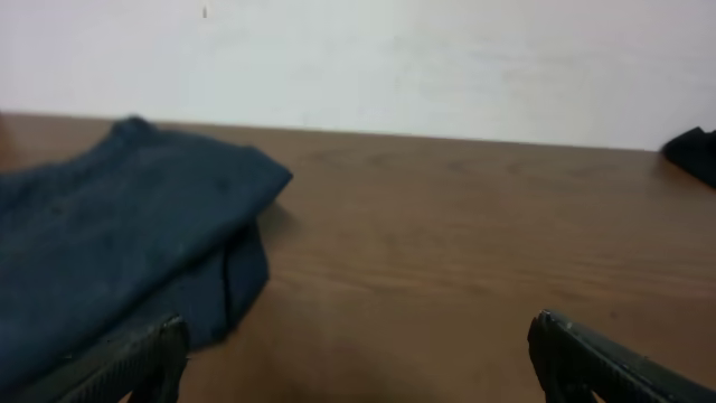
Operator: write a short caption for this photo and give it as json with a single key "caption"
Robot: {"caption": "a wooden tabletop with fabric on it, seen from between a gripper's fingers"}
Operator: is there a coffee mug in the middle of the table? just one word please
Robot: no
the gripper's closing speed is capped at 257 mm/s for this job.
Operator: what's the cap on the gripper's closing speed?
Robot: the closing speed is capped at 257 mm/s.
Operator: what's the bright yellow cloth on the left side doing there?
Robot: the cloth on the left is actually dark blue, and it's lying crumpled on the brown wooden surface.
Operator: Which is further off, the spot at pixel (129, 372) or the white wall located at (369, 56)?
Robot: The white wall located at (369, 56).
